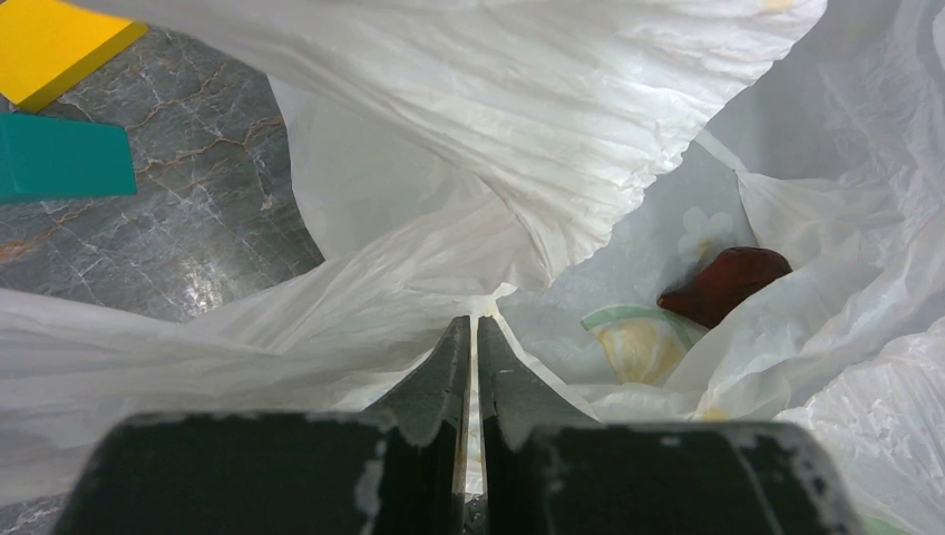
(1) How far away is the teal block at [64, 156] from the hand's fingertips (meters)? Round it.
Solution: roughly 0.15 m
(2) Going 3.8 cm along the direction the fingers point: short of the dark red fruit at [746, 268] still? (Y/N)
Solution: Y
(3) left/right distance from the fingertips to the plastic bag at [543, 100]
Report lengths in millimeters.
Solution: Around 15 mm right.
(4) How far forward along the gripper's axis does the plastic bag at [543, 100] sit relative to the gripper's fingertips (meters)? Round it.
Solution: 0.01 m.
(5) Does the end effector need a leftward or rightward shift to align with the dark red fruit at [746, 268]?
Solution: The dark red fruit at [746, 268]? right.
